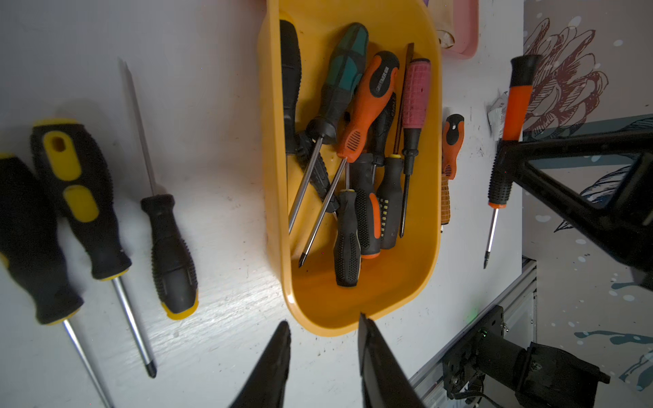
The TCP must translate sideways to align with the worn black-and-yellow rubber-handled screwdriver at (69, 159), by 13 cm left.
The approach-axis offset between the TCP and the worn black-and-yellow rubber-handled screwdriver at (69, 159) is 5 cm.
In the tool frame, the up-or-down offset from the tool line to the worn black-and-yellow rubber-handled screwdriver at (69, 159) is 5 cm up.
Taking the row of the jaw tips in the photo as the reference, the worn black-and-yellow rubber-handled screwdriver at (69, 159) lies above it.
